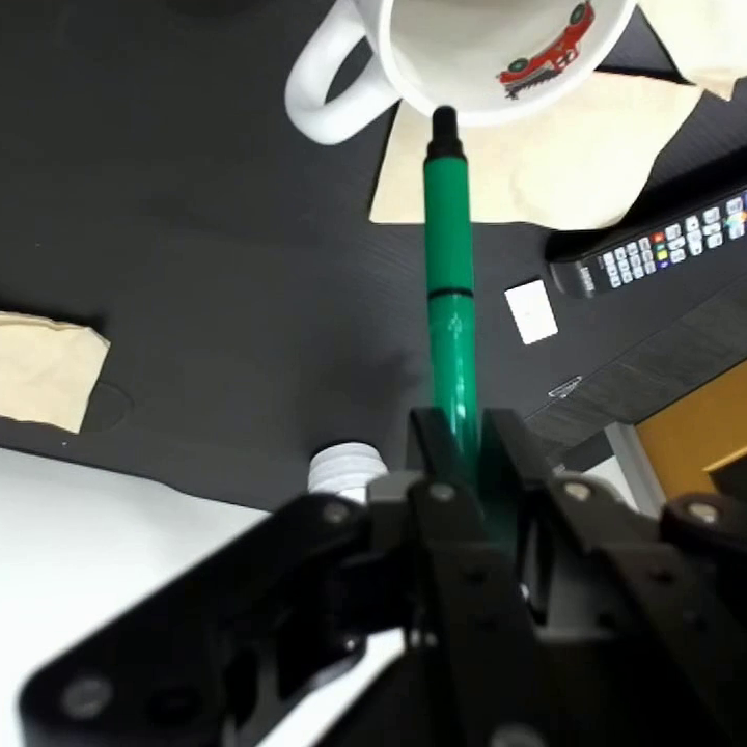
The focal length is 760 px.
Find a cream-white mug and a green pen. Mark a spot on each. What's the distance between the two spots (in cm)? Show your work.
Cream-white mug: pixel (490, 58), depth ≈ 31.0 cm
Green pen: pixel (448, 240), depth ≈ 17.4 cm
Offset in the image plane ≈ 10.6 cm
Depth offset = 31.0 − 17.4 = 13.6 cm
Total distance = √(offset in the image plane² + depth offset²) = √(10.6² + 13.6²) = 17.2 cm
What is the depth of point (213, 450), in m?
0.655
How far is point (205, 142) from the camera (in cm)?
40.5
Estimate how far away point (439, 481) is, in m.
0.131
